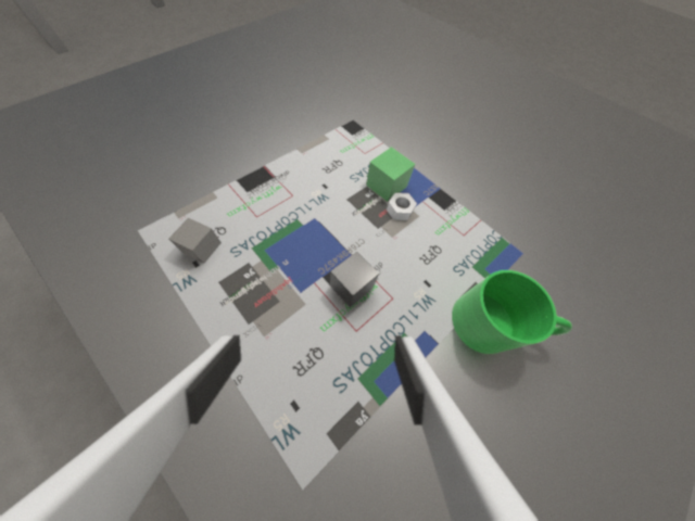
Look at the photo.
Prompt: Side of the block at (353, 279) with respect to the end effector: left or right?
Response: Right

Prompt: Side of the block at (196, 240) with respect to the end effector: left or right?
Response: Left

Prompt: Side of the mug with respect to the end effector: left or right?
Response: Right

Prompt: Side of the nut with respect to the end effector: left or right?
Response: Right

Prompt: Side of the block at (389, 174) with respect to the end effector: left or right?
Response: Right

